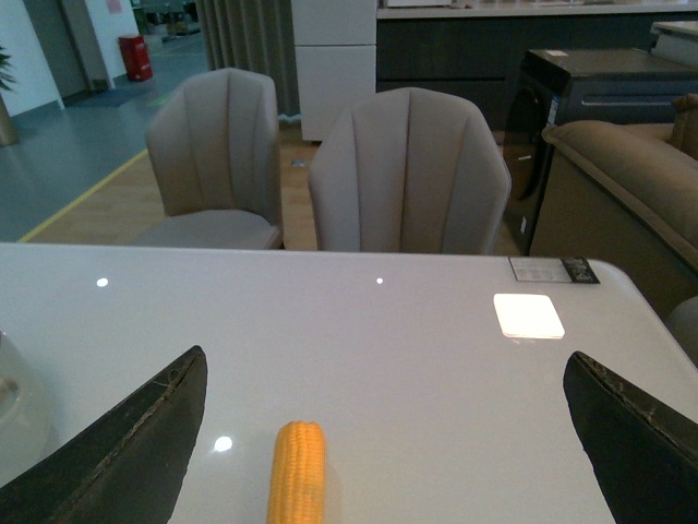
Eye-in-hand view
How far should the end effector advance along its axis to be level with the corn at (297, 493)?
Around 14.6 centimeters to go.
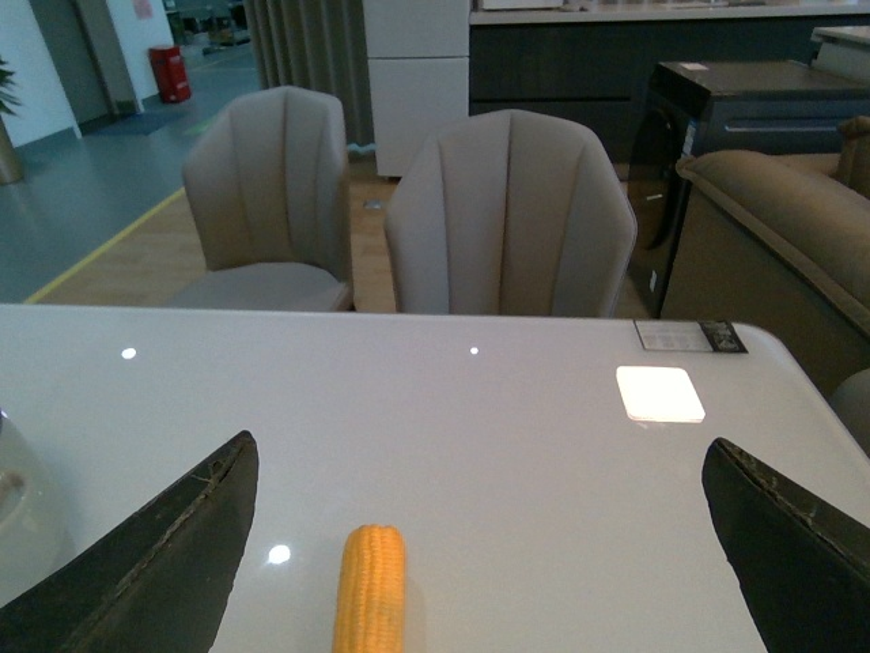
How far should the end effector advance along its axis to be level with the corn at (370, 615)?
Around 14.7 centimeters to go.
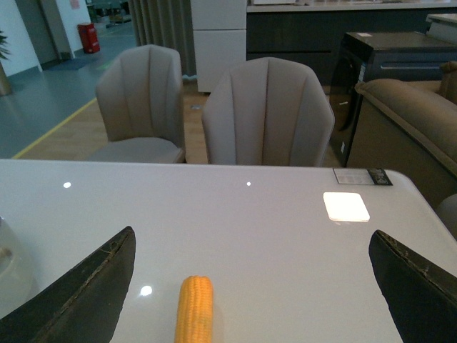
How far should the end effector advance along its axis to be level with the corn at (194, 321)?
Around 14.9 centimeters to go.
